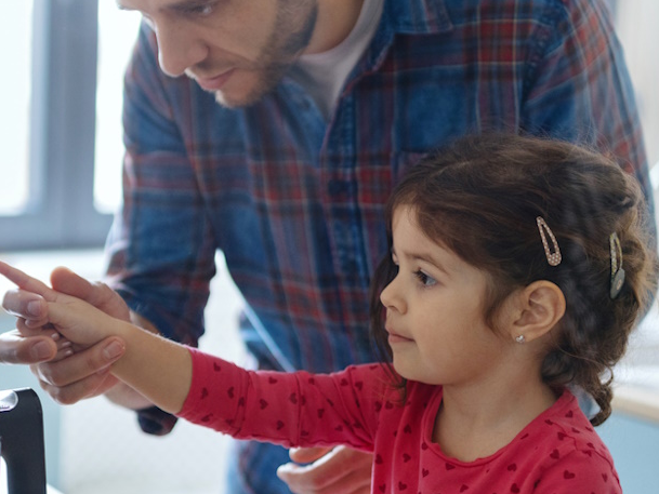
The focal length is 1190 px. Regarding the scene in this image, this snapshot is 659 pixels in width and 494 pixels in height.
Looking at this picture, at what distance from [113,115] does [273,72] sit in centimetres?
152

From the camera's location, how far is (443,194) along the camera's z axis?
0.86m

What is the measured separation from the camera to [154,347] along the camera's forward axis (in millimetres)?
922

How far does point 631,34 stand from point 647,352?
31 cm

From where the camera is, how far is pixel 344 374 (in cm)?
97

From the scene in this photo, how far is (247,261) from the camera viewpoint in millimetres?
1225

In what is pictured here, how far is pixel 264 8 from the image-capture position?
1.02 meters

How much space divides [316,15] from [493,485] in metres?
0.47

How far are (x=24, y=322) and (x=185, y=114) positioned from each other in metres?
0.39

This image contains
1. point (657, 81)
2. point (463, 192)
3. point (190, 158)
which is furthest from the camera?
point (190, 158)

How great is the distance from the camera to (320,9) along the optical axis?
109cm

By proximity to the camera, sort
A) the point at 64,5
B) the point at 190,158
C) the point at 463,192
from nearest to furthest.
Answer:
1. the point at 463,192
2. the point at 190,158
3. the point at 64,5

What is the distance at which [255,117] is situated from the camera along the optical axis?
1.17m

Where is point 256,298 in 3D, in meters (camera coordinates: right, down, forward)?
(-0.08, 0.05, 1.24)

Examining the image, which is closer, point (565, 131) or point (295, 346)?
point (565, 131)

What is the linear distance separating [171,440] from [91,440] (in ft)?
0.54

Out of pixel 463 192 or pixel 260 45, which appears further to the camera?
pixel 260 45

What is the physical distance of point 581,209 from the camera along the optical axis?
87 cm

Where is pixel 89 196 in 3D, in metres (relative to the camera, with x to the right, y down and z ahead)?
(-0.52, -0.11, 2.55)

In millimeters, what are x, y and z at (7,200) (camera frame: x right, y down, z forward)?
(-681, -98, 2473)

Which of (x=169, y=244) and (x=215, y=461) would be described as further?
(x=215, y=461)

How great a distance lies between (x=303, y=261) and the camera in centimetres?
116

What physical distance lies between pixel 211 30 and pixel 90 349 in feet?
0.99
